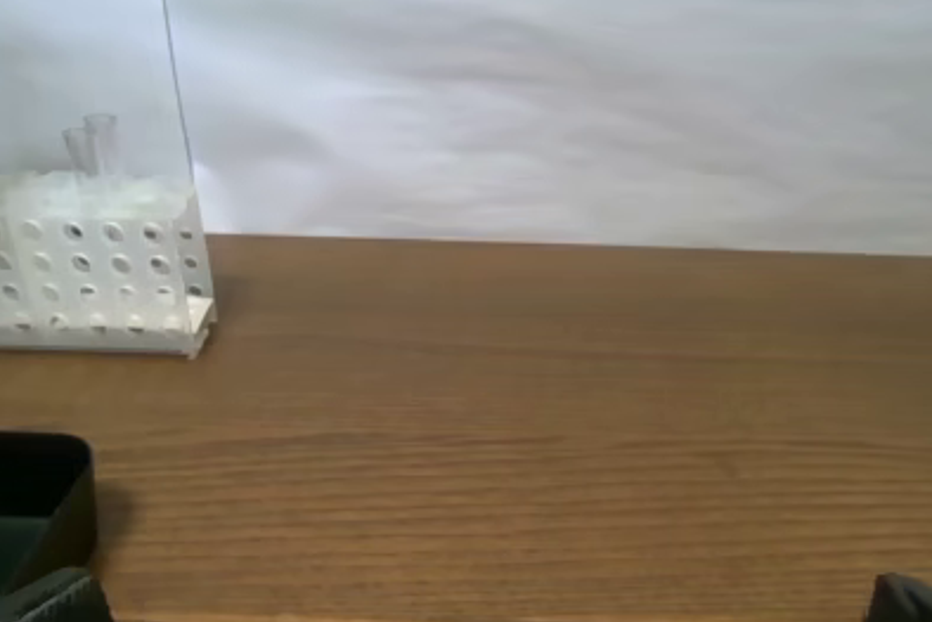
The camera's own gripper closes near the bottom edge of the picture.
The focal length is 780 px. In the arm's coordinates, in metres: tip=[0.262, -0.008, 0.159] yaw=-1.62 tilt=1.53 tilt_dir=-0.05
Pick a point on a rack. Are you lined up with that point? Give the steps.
Rack: pixel (29, 266)
Where the gripper would land, going straight down: below the image
Gap right in the image ≈ -0.257 m
Gap up in the image ≈ 0.330 m
Image right, in the arm's axes = (cos(yaw), sin(yaw)) = (cos(-1.62), sin(-1.62)) = (-0.049, -0.999)
Image up, in the arm's axes = (-sin(yaw), cos(yaw)) = (0.999, -0.049)
Move = gap right × image right + gap up × image up = -0.257 × (-0.049, -0.999) + 0.330 × (0.999, -0.049) = (0.342, 0.241) m
Target = tip + move = (0.262, -0.008) + (0.342, 0.241) = (0.604, 0.233) m
Length of the move = √(0.342² + 0.241²) = 0.418 m
Lined up (within 0.02 m)? 0.418 ≥ 0.02, so no
